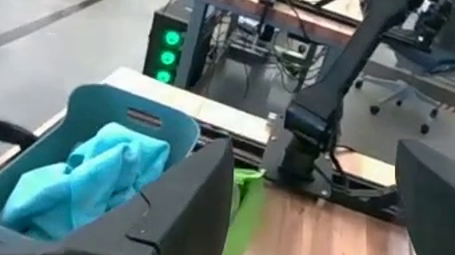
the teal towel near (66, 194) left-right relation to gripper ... left
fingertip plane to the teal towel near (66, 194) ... 30.4 centimeters
